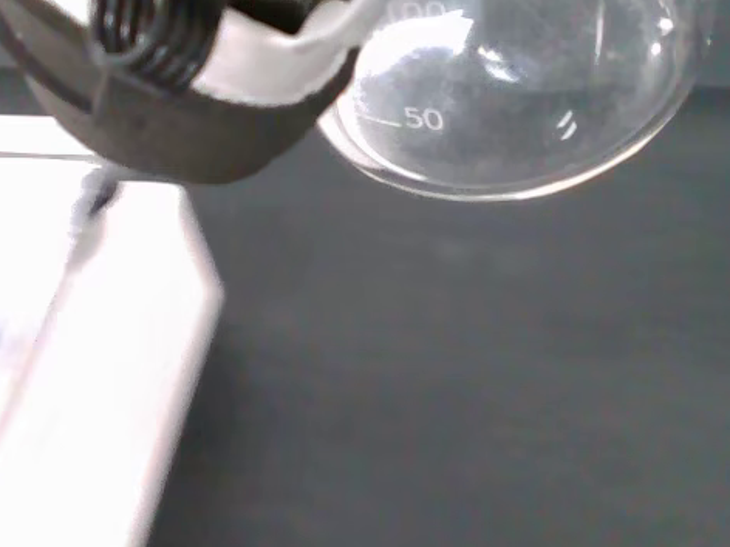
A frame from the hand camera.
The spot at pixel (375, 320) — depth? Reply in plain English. From where the picture was taken, the spot at pixel (375, 320) is about 11.6in away.
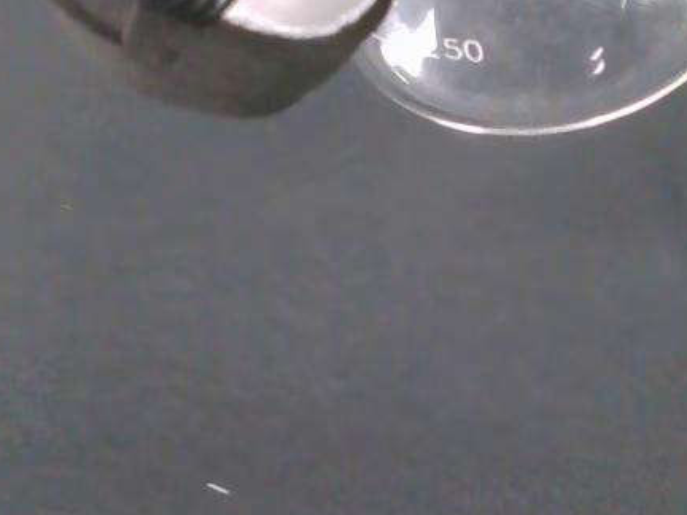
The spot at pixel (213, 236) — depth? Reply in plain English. From where the picture was taken, the spot at pixel (213, 236) is about 11.7in away.
